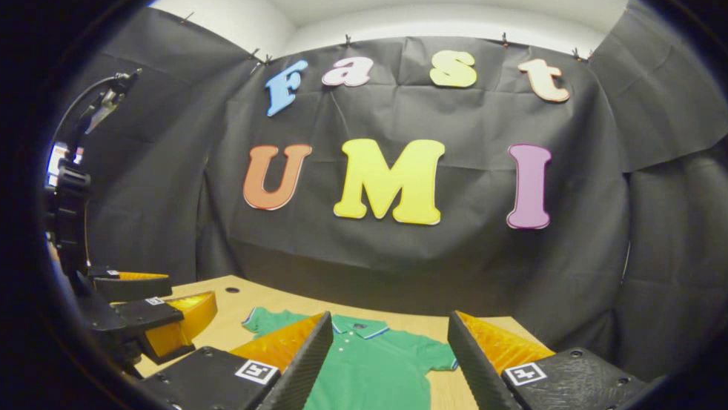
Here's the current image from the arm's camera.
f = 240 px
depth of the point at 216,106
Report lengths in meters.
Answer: Estimated at 0.984 m.
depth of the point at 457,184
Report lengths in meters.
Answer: Estimated at 0.692 m.
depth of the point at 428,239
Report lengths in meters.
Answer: Estimated at 0.688 m.
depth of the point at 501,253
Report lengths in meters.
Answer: Estimated at 0.619 m.
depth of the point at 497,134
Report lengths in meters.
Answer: Estimated at 0.680 m.
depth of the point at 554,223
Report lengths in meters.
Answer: Estimated at 0.563 m.
